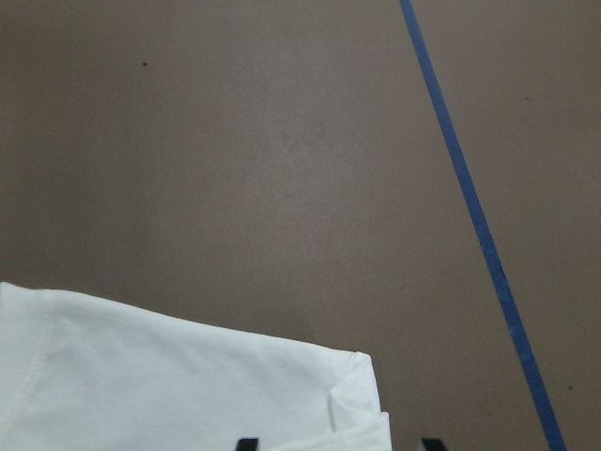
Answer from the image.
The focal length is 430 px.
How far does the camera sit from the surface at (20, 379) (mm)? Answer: 227 mm.
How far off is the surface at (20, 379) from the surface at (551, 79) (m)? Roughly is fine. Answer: 0.42 m.
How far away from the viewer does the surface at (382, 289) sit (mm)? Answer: 269 mm.
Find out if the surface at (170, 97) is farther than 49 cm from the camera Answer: No.
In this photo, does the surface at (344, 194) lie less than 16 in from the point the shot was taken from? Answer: Yes.
